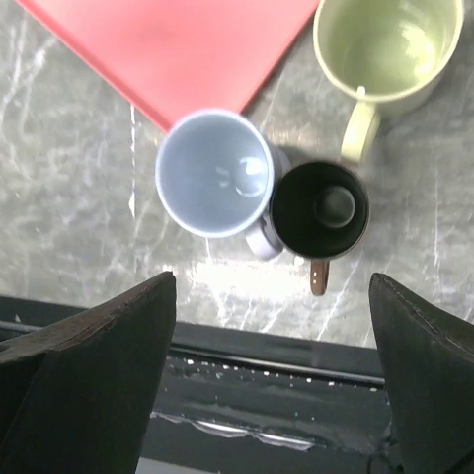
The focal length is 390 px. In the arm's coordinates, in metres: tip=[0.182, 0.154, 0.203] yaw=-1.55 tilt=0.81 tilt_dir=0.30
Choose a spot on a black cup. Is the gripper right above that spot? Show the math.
Black cup: at (319, 204)
Spot straight below the gripper: (333, 242)
Gap right in the picture ≈ -0.021 m
Gap up in the picture ≈ 0.025 m
Picture right, in the arm's axes = (cos(yaw), sin(yaw)) = (cos(-1.55), sin(-1.55)) = (0.021, -1.000)
Picture up, in the arm's axes = (-sin(yaw), cos(yaw)) = (1.000, 0.021)
Move = gap right * picture right + gap up * picture up = -0.021 * (0.021, -1.000) + 0.025 * (1.000, 0.021) = (0.025, 0.022) m
New position = tip + move = (0.182, 0.154) + (0.025, 0.022) = (0.207, 0.176) m
Length of the move = sqrt(0.025^2 + 0.022^2) = 0.033 m
Lined up (within 0.02 m)? 0.033 >= 0.02, so no
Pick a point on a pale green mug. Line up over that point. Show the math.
Pale green mug: at (384, 51)
Spot straight below the gripper: (333, 242)
Gap right in the picture ≈ 0.030 m
Gap up in the picture ≈ 0.148 m
Picture right, in the arm's axes = (cos(yaw), sin(yaw)) = (cos(-1.55), sin(-1.55)) = (0.021, -1.000)
Picture up, in the arm's axes = (-sin(yaw), cos(yaw)) = (1.000, 0.021)
Move = gap right * picture right + gap up * picture up = 0.030 * (0.021, -1.000) + 0.148 * (1.000, 0.021) = (0.149, -0.027) m
New position = tip + move = (0.182, 0.154) + (0.149, -0.027) = (0.331, 0.127) m
Length of the move = sqrt(0.149^2 + (-0.027)^2) = 0.151 m
Lined up to begin with (within 0.02 m)? 0.151 >= 0.02, so no
